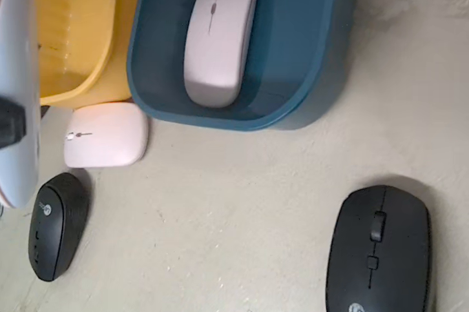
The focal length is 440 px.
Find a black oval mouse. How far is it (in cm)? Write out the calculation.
Position in the image: (60, 211)
Edge pixels: (31, 220), (81, 233)
Size in the image = √((81 − 31)² + (233 − 220)²) = 52 px
Physical size ≈ 5.2 cm
Depth = focal length × physical size / size in the image = 440 × 5.2 / 52 = 44.0 cm
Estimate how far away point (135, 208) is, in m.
0.394
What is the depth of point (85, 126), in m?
0.419
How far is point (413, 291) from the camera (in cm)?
23.3
